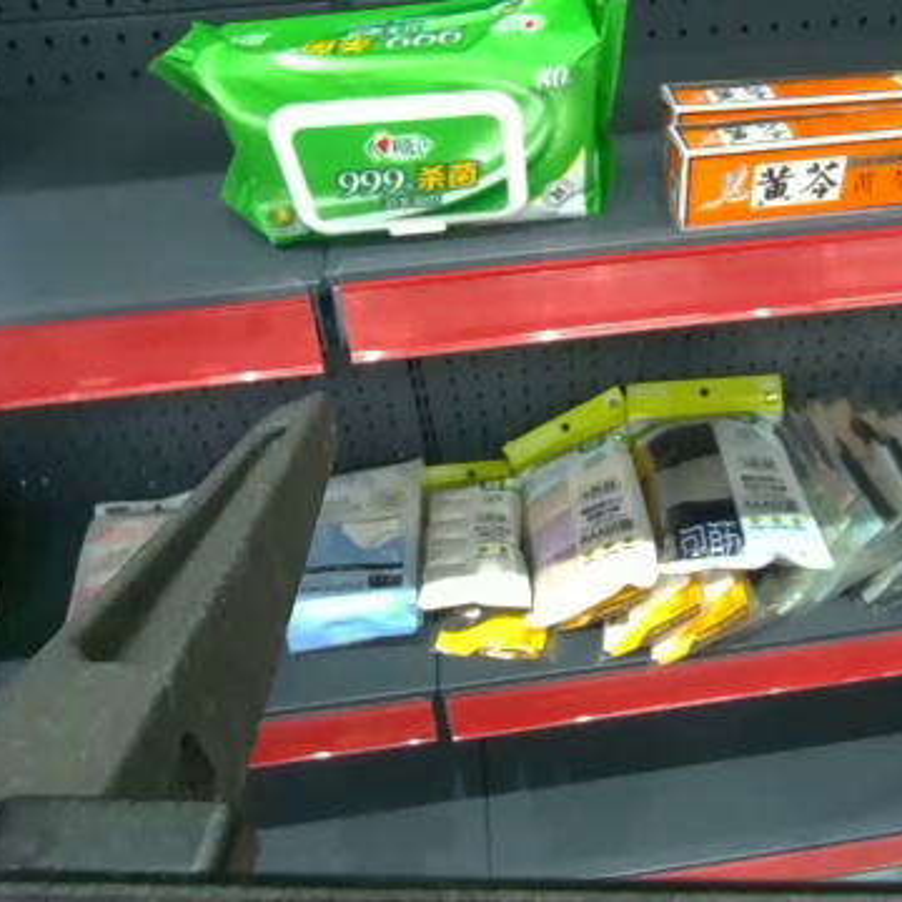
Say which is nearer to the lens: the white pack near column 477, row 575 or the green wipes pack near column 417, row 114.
the green wipes pack
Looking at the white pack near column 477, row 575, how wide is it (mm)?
roughly 86 mm
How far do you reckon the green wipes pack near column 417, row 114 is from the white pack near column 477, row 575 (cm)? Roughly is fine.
roughly 45 cm
